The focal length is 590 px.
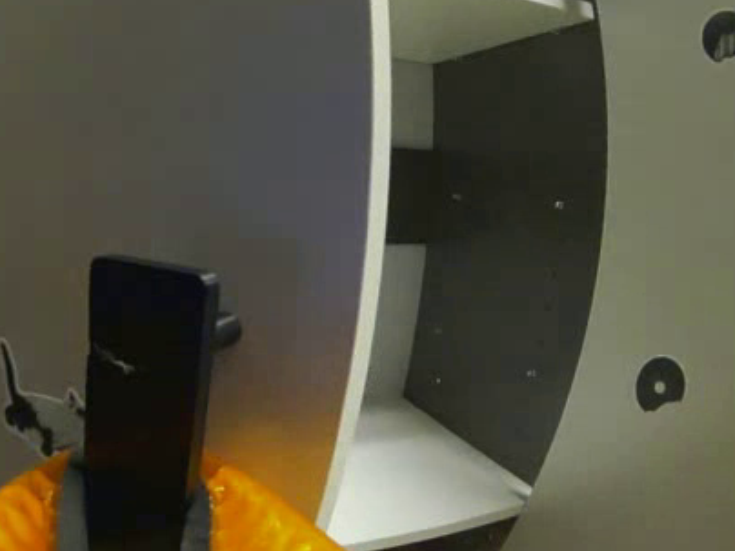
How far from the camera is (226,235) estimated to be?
143mm

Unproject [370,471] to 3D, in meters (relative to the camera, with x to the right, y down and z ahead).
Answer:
(0.017, 0.211, 0.539)

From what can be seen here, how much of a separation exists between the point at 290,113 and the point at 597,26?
38.6 cm

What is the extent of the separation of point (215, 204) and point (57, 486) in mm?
87

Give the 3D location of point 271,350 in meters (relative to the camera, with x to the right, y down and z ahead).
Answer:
(-0.023, 0.021, 0.143)

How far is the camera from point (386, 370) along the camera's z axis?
0.719 metres

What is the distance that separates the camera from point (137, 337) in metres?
0.108

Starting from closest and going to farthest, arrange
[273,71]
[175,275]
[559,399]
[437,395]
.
[175,275] → [273,71] → [559,399] → [437,395]

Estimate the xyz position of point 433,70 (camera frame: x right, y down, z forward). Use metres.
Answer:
(0.094, -0.263, 0.653)

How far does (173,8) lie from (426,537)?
1.492 ft

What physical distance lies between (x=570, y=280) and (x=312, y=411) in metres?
0.381

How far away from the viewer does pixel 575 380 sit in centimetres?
44.4

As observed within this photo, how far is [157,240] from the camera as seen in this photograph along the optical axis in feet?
0.479

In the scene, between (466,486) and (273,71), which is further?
(466,486)

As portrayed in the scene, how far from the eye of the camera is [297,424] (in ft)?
0.477

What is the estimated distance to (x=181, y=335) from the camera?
0.108m

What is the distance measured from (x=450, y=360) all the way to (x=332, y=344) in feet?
1.717

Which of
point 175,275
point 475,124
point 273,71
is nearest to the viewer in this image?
point 175,275

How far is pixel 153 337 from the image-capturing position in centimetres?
10.8

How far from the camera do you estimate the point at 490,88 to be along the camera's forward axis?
0.564 metres

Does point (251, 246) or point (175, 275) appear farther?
point (251, 246)

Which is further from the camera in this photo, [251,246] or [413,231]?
[413,231]

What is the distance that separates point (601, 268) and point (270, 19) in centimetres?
36.3
